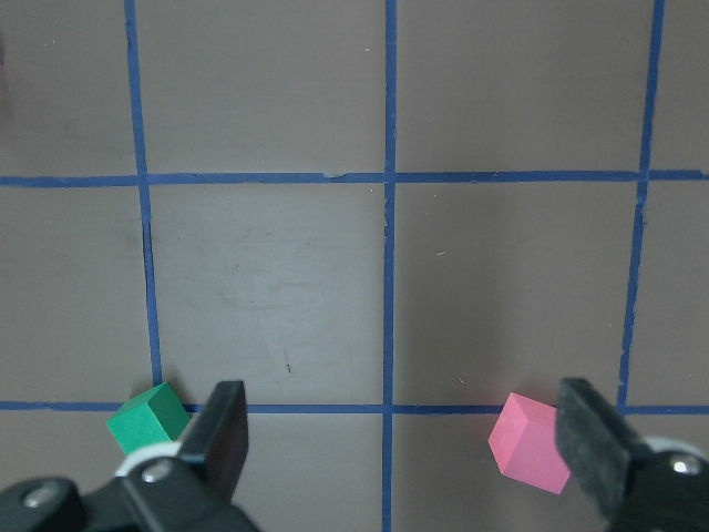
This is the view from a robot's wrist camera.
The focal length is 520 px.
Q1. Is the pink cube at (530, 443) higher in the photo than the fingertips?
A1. No.

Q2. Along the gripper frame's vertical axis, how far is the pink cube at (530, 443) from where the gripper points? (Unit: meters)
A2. You'd move 0.184 m down.

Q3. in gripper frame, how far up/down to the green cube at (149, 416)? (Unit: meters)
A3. It's 0.167 m down in the gripper's frame.

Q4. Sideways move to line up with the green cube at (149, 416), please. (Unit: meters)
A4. Roughly 0.218 m to the left.

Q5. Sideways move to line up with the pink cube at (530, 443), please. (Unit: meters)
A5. Roughly 0.133 m to the right.

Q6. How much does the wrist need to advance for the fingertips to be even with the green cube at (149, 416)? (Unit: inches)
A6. Approx. 11.5 in.

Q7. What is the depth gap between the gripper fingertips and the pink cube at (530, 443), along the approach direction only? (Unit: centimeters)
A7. 28.0 cm.

